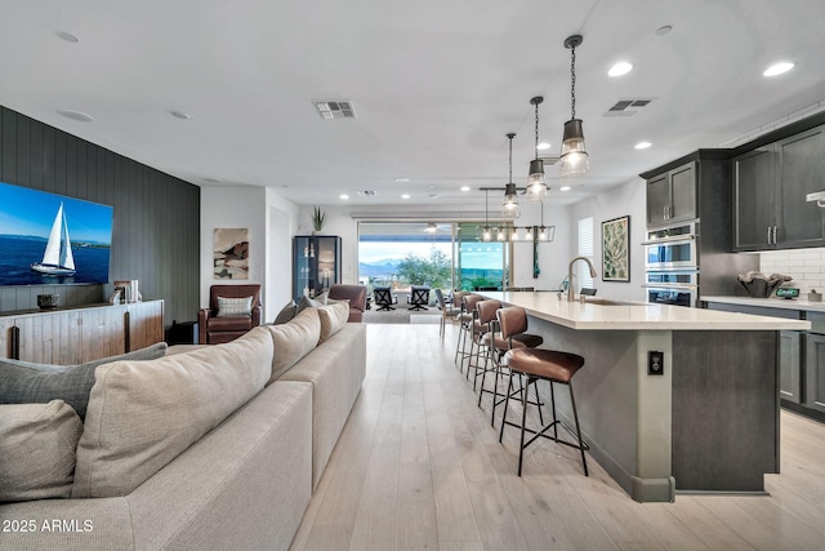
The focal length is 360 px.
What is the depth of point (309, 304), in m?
3.13
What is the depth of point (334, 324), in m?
2.88
